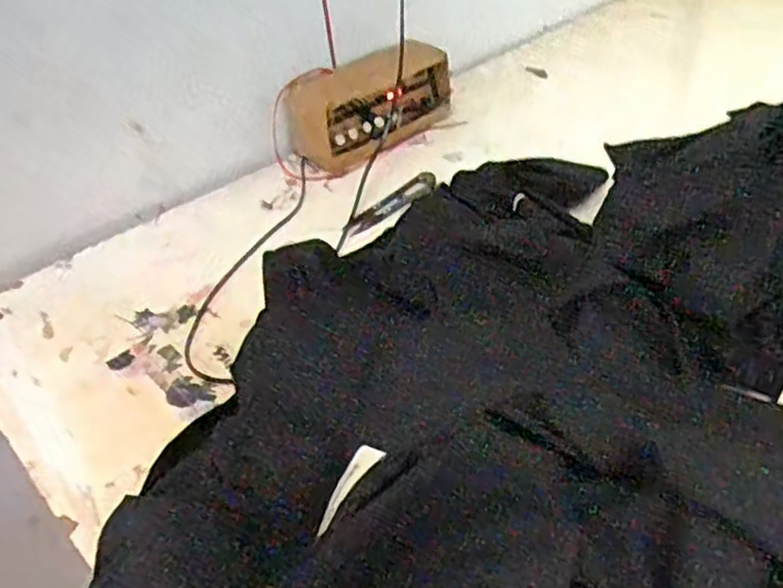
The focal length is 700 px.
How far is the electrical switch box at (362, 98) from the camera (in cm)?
77.7
